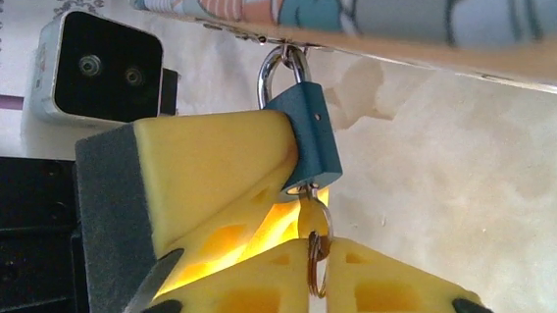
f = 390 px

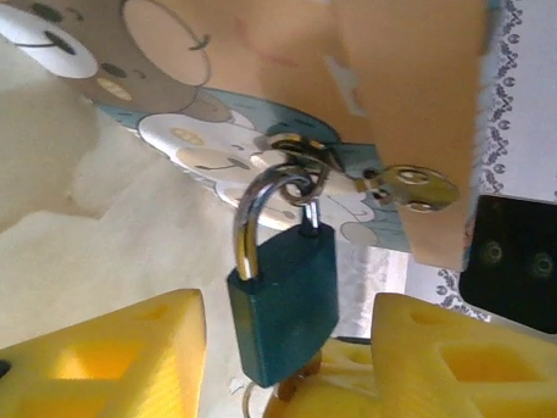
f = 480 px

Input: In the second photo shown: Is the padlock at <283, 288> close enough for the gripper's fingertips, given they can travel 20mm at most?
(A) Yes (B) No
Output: (A)
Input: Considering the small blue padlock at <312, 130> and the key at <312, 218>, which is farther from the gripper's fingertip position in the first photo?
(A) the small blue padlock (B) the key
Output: (A)
